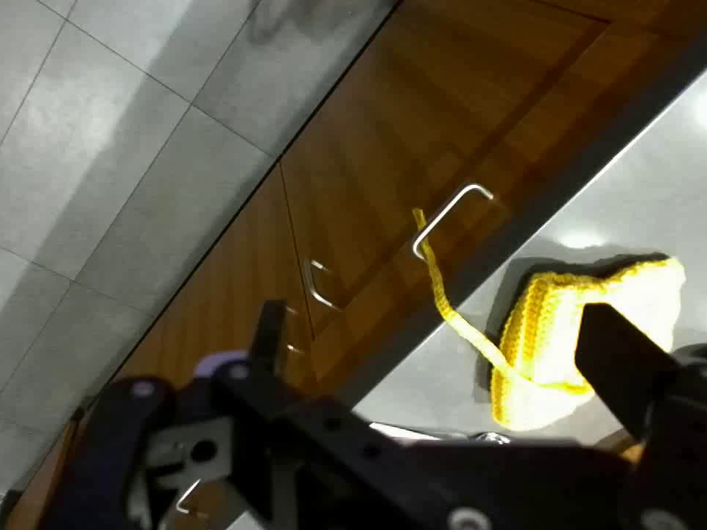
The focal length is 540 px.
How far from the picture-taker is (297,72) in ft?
4.459

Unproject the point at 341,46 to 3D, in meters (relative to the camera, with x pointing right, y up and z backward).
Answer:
(-0.031, 0.540, -1.331)

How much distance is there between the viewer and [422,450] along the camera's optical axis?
0.092 meters

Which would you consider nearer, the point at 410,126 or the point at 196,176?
the point at 410,126

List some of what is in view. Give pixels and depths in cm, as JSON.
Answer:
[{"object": "drawer handle", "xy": [445, 210], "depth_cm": 60.3}]

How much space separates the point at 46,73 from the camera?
1.256 meters

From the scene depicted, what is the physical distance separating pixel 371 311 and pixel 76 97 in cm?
105.2

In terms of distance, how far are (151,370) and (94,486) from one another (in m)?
1.447

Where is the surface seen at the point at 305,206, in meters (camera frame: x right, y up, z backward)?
(-0.096, 0.118, -1.087)

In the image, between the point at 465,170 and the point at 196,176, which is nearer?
the point at 465,170

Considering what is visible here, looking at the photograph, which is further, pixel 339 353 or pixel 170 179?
pixel 170 179

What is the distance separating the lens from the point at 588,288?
0.483 m

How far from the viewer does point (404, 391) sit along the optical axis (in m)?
0.570

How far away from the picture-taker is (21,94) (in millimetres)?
1269

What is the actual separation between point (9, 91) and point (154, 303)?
2.309 ft

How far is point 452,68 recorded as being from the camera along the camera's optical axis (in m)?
0.835

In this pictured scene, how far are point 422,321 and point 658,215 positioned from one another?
23.9 cm

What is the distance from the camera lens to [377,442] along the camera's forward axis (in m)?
0.087
